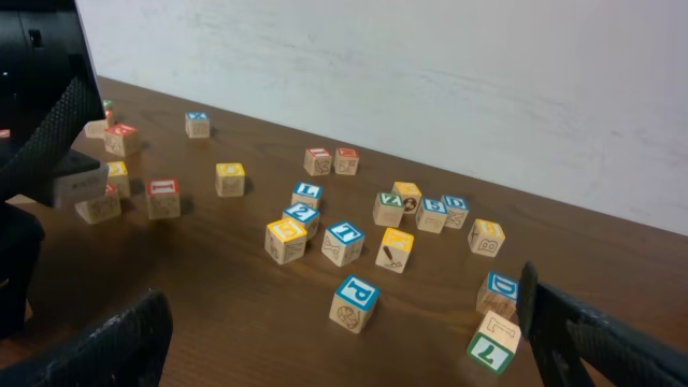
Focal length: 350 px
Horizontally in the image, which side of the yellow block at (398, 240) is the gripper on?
left

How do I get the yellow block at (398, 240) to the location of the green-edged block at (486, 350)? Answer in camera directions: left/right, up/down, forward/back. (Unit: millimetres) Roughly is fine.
right: 60 millimeters, down: 81 millimeters, back: 76 millimeters

